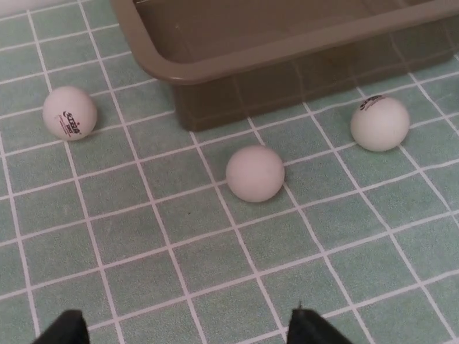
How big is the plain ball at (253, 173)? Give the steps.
True size ≈ 3.9 cm
Endpoints: (226, 173), (284, 173)
Size in the image = 284 − 226 = 58 px
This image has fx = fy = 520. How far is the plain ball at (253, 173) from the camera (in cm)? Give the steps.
Depth = focal length × true size / size in the image = 520 × 3.9 / 58 = 35.0 cm
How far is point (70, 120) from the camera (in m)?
0.380
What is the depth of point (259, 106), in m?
0.402
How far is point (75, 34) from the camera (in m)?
0.475
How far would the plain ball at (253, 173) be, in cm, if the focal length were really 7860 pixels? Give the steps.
Depth = focal length × true size / size in the image = 7860 × 3.9 / 58 = 528.5 cm
